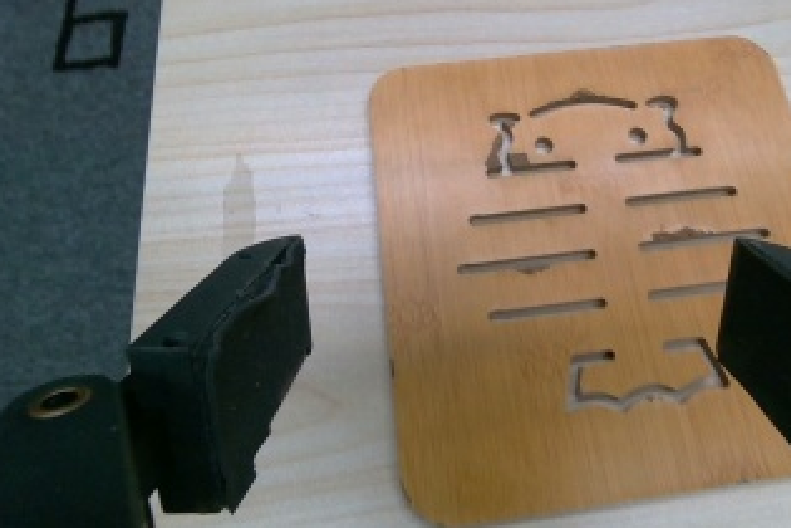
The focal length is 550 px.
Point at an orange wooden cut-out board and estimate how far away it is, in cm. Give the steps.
Pixel: (578, 169)
Edge pixels: (592, 52), (635, 498)
Span in the image = sqrt((635 - 592)**2 + (498 - 52)**2) = 448 px
Physical span ~ 14.3 cm
Distance from the camera = focal length * physical span / span in the image = 550 * 14.3 / 448 = 17.6 cm
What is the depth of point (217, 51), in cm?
19.1
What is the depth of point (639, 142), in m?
0.18
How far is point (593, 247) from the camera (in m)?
0.17
